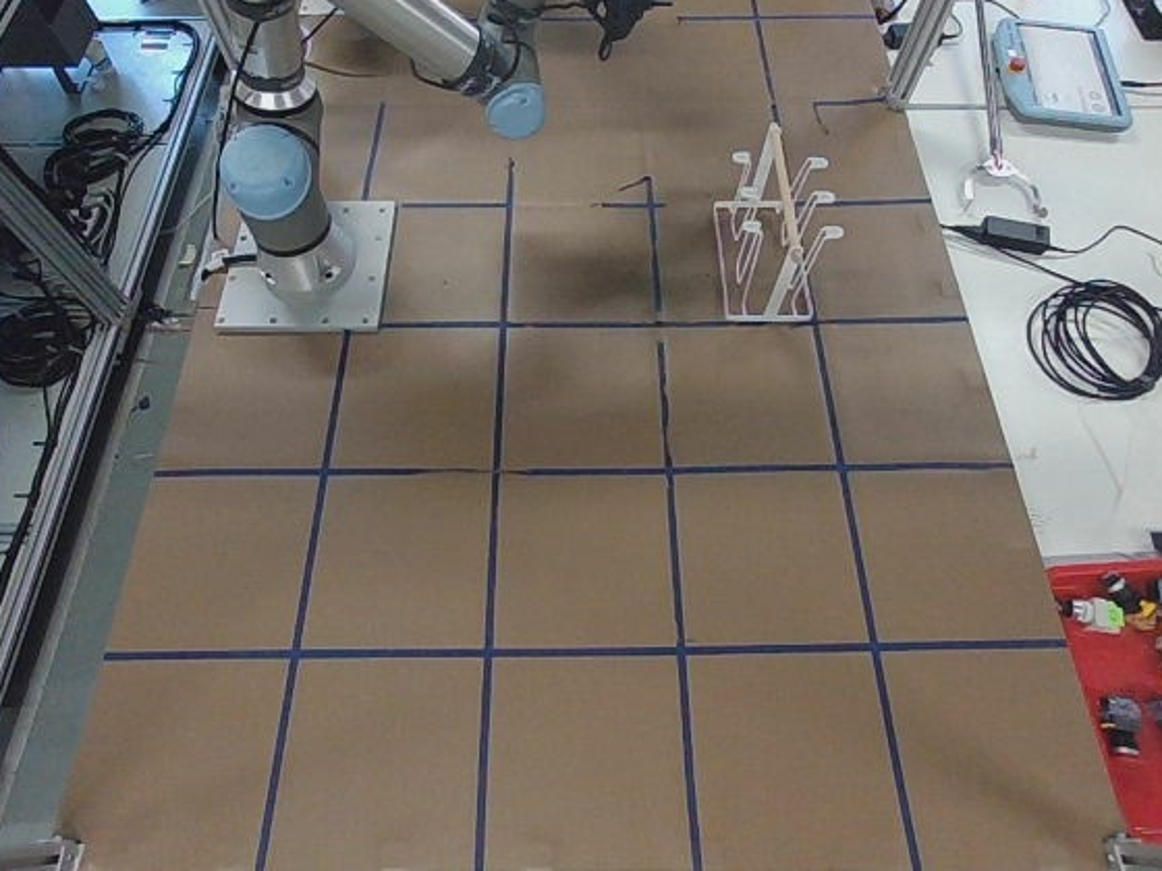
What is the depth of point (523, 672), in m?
0.933
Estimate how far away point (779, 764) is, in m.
0.879
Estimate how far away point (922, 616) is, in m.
0.957
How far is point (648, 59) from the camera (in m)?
1.474
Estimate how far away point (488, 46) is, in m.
0.922
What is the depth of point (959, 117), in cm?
149.8
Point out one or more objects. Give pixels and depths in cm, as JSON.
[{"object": "blue teach pendant", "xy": [1048, 73], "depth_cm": 151.5}, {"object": "green handled reach grabber", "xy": [997, 164], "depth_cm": 141.5}, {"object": "black power adapter", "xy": [1007, 233], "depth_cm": 133.1}, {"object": "coiled black cable", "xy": [1102, 339], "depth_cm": 123.6}, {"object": "red parts tray", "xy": [1138, 629], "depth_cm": 100.8}]
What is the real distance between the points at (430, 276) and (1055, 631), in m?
0.992
